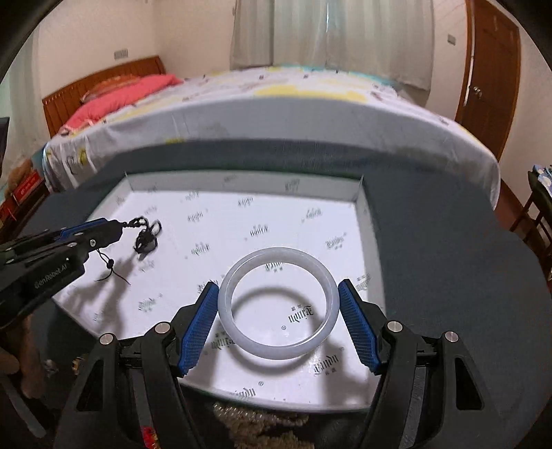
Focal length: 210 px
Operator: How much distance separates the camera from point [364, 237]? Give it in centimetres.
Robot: 18.3
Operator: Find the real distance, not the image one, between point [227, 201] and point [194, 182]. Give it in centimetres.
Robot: 5.4
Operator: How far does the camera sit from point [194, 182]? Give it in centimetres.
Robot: 24.2
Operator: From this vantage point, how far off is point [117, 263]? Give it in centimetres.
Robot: 17.4
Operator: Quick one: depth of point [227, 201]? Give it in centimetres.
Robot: 23.3
